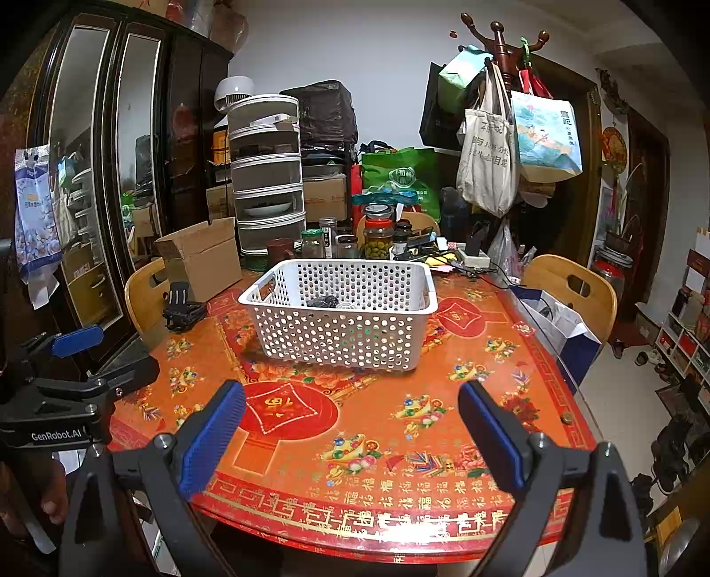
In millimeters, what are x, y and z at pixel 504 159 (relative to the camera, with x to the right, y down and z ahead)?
(538, -514, 748)

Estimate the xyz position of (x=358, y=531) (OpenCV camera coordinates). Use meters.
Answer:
(0.007, 0.237, 0.212)

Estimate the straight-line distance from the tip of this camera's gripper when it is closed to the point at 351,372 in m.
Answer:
0.320

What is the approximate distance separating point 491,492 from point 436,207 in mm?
1268

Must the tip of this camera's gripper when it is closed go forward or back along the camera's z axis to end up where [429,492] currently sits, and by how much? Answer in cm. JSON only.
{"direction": "forward", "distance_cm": 11.8}

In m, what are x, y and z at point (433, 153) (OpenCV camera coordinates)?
(0.405, -0.750, 1.158)

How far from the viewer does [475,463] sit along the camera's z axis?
0.271 meters

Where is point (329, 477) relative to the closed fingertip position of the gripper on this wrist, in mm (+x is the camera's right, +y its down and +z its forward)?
(-27, 166, 145)

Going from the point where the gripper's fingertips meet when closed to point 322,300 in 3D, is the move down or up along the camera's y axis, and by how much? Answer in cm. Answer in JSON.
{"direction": "up", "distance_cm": 4.6}

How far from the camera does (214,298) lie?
0.708 metres

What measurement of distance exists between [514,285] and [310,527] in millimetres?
826

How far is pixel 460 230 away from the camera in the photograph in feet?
4.196

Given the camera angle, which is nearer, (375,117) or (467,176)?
(467,176)

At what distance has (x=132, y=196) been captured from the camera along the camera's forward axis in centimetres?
131.3

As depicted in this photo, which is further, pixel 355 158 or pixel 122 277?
pixel 355 158

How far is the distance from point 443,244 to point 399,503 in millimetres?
814

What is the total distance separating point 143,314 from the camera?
647 millimetres

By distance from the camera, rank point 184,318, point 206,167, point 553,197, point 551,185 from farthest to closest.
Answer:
point 206,167 → point 553,197 → point 551,185 → point 184,318

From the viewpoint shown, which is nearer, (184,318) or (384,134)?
(184,318)

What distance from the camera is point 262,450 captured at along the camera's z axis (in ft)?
1.005

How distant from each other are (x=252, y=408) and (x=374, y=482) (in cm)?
21.0

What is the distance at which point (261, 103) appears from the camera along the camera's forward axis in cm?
62.4

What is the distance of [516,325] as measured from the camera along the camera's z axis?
53.7cm

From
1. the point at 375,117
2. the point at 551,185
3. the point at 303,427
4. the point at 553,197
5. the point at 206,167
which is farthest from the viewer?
the point at 375,117

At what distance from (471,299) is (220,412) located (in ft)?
2.177

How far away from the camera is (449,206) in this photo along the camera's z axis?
1.260 metres

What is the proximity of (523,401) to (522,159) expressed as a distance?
30.83 inches
